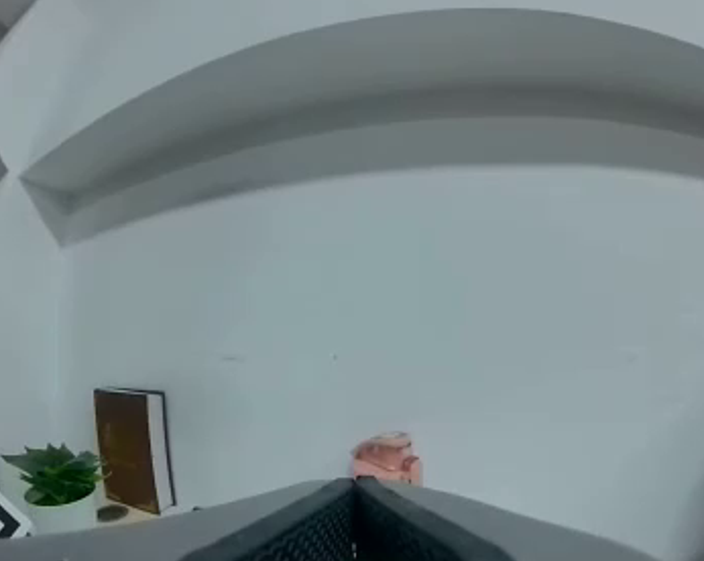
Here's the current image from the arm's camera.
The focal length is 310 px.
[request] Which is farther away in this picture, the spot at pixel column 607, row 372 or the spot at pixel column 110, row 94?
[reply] The spot at pixel column 110, row 94
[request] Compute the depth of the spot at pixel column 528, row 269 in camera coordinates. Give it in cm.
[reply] ~39.1 centimeters
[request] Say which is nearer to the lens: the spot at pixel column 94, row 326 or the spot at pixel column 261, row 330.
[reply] The spot at pixel column 261, row 330
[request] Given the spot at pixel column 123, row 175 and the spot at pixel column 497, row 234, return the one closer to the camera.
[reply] The spot at pixel column 497, row 234
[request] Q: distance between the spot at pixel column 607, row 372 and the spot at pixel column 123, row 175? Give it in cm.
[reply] ~99.0 centimeters
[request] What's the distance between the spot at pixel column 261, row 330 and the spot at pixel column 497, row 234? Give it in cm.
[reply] ~37.4 centimeters
